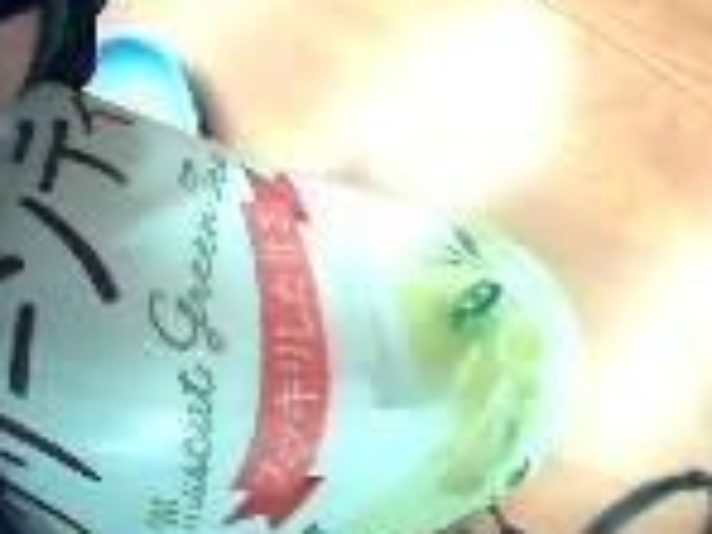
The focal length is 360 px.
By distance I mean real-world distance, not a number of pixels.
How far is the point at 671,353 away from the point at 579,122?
198mm

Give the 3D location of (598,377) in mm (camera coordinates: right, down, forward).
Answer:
(168, 94, 234)

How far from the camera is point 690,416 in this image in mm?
223

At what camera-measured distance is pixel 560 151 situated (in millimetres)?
210

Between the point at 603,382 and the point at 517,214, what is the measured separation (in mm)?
147

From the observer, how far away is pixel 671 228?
0.200 metres

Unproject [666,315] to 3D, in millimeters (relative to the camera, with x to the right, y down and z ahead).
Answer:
(223, 54, 215)

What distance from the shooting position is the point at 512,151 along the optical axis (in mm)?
217

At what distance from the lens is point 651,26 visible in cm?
16.9

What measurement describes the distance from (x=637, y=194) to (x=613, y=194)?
0.78 inches

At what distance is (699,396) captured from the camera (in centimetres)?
21.9

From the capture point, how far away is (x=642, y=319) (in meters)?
0.220

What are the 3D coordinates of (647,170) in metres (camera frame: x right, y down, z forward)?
(0.200, -0.055, 0.194)

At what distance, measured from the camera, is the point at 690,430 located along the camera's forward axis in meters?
0.224

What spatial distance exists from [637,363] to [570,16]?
0.889 feet

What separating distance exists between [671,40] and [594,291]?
209 millimetres

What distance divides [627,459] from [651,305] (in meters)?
0.136

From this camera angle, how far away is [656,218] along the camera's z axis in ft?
0.658
